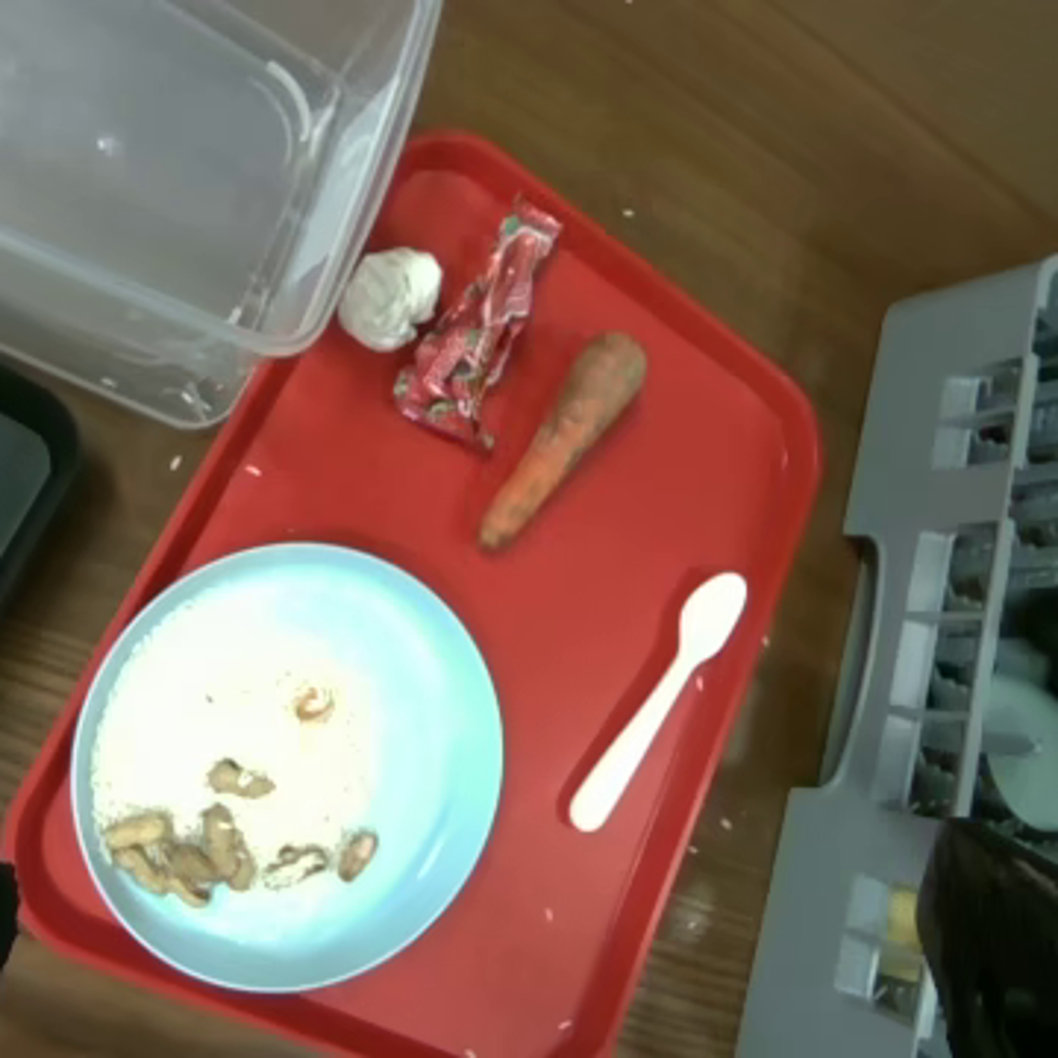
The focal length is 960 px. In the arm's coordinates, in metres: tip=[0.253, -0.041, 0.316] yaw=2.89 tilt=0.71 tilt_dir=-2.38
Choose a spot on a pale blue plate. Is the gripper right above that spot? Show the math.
Pale blue plate: pixel (271, 941)
Spot straight below the gripper: (135, 705)
Error right in the picture ≈ 0.059 m
Error up in the picture ≈ -0.097 m
Picture right, in the arm's axes = (cos(yaw), sin(yaw)) = (cos(2.89), sin(2.89)) = (-0.969, 0.249)
Picture up, in the arm's axes = (-sin(yaw), cos(yaw)) = (-0.249, -0.969)
Move = error right × picture right + error up × picture up = 0.059 × (-0.969, 0.249) + (-0.097) × (-0.249, -0.969) = (-0.033, 0.109) m
Target = tip + move = (0.253, -0.041) + (-0.033, 0.109) = (0.220, 0.068) m
Length of the move = √((-0.033)² + 0.109²) = 0.114 m
Lined up (within 0.02 m)? 0.114 ≥ 0.02, so no
